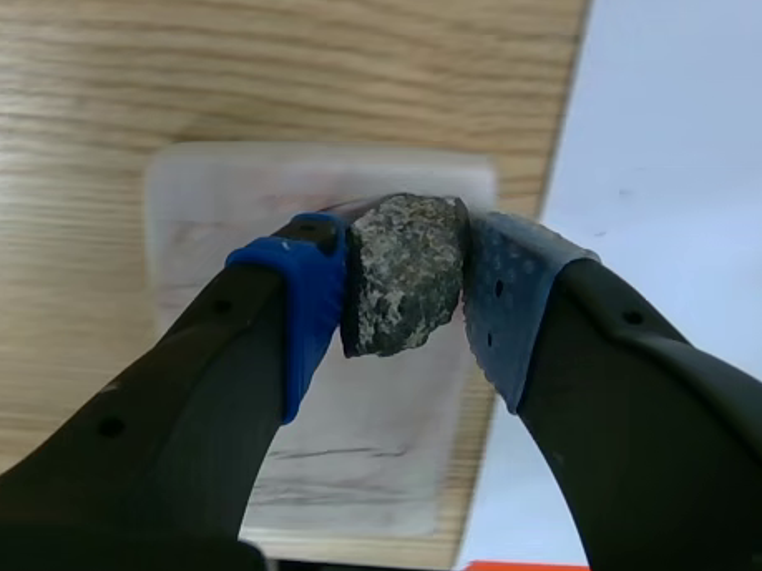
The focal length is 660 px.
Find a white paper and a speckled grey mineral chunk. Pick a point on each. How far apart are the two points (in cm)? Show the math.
White paper: pixel (704, 175), depth ≈ 11.5 cm
Speckled grey mineral chunk: pixel (410, 244), depth ≈ 12.4 cm
Difference in the image plane ≈ 5.3 cm
Depth difference = 12.4 - 11.5 = 0.9 cm
Straight-line distance = sqrt(difference in the image plane^2 + depth difference^2) = sqrt(5.3^2 + 0.9^2) = 5.4 cm
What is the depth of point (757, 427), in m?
0.075
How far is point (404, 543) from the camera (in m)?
0.172
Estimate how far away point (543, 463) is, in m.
0.155
